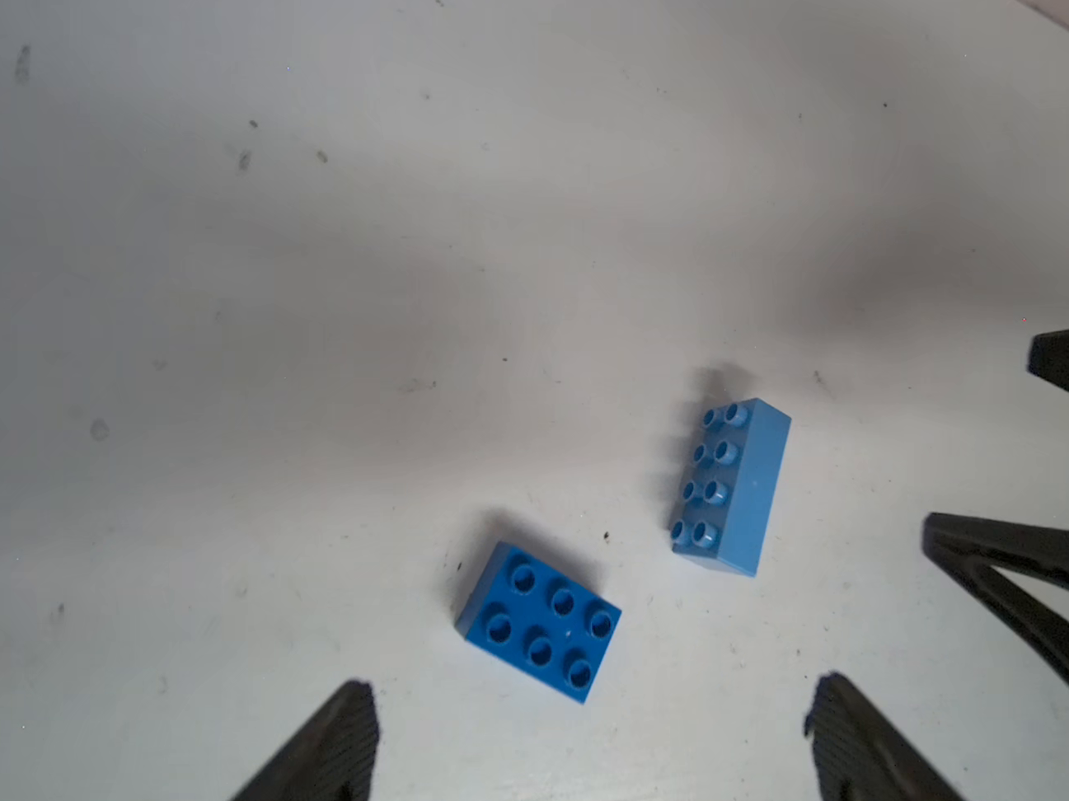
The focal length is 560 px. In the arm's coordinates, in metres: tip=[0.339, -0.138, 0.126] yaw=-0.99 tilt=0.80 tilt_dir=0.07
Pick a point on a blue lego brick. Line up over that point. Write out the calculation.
Blue lego brick: pixel (533, 618)
Spot straight below the gripper: (441, 606)
Error right in the image ≈ 0.026 m
Error up in the image ≈ -0.003 m
Image right, in the arm's axes = (cos(yaw), sin(yaw)) = (cos(-0.99), sin(-0.99)) = (0.549, -0.836)
Image up, in the arm's axes = (-sin(yaw), cos(yaw)) = (0.836, 0.549)
Move = error right × image right + error up × image up = 0.026 × (0.549, -0.836) + (-0.003) × (0.836, 0.549) = (0.012, -0.023) m
Goal = tip + move = (0.339, -0.138) + (0.012, -0.023) = (0.351, -0.161) m
Distance to move = √(0.012² + (-0.023)²) = 0.026 m
Lined up before moving (within 0.02 m)? 0.026 ≥ 0.02, so no
